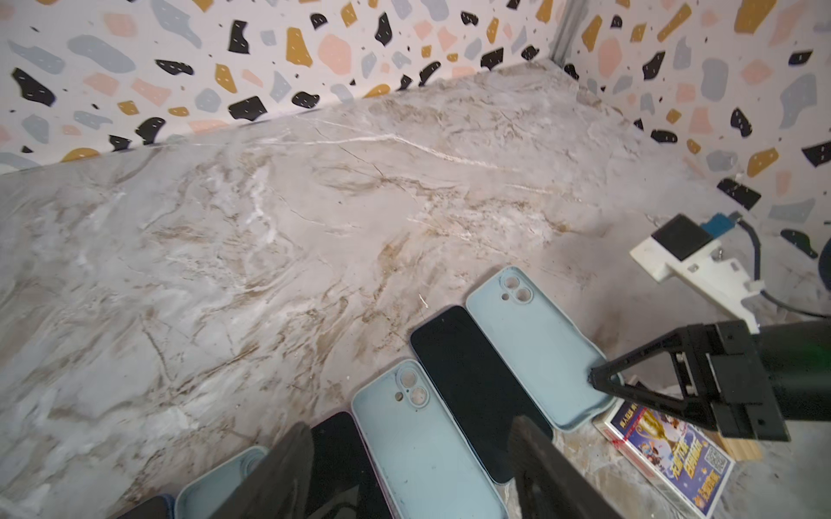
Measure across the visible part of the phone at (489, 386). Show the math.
True size ≈ 7.0 cm
Opposite edges: (451, 412), (511, 372)
Apparent size = √((511 - 451)² + (412 - 372)²) = 72 px
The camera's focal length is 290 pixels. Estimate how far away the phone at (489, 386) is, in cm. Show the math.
Depth = focal length · true size / apparent size = 290 · 7.0 / 72 = 28.2 cm
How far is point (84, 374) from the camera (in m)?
0.28
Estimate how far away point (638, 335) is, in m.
0.32
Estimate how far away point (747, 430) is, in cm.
17.6
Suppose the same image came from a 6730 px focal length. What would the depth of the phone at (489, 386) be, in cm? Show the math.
Depth = focal length · true size / apparent size = 6730 · 7.0 / 72 = 654.3 cm
